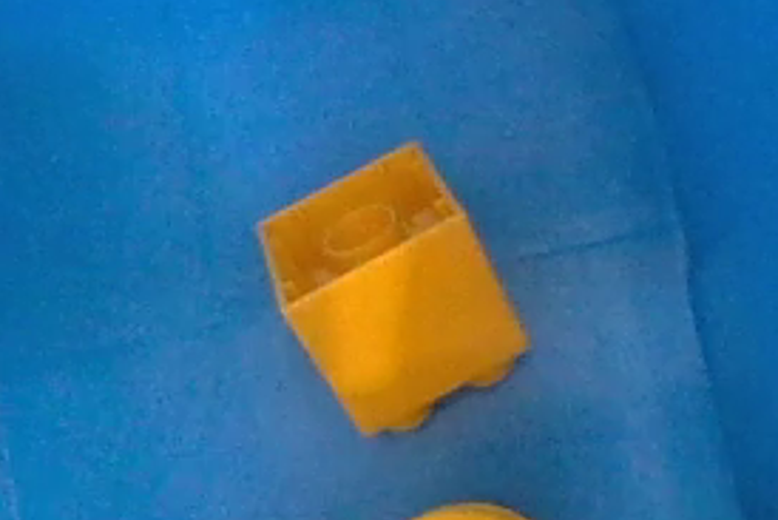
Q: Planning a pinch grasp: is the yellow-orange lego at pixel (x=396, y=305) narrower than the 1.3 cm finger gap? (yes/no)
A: no
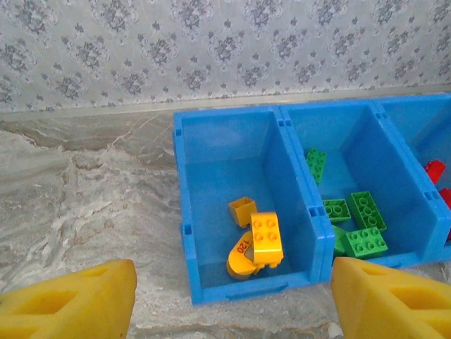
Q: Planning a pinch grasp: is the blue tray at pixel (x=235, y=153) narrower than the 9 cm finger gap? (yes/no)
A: no
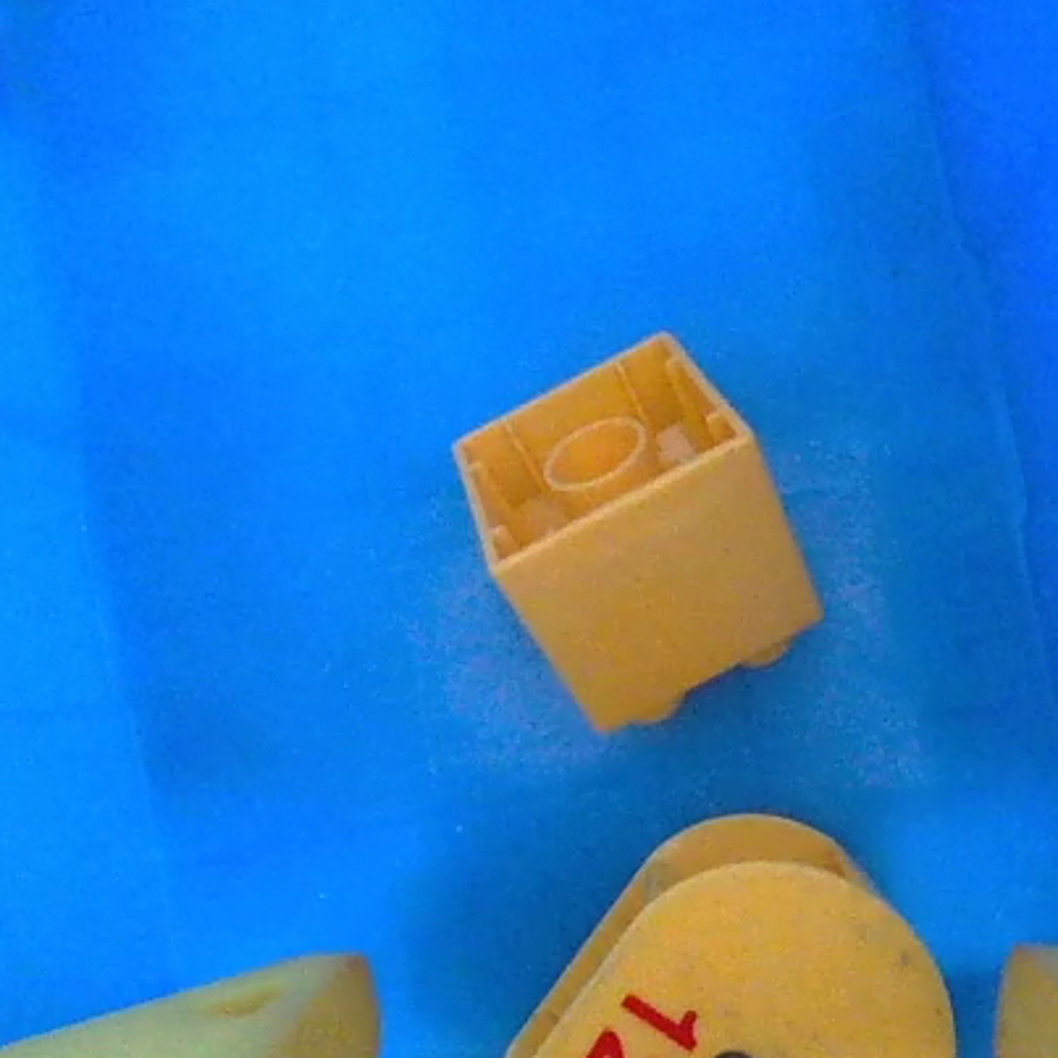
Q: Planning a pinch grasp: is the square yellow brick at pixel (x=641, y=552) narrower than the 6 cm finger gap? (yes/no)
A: yes
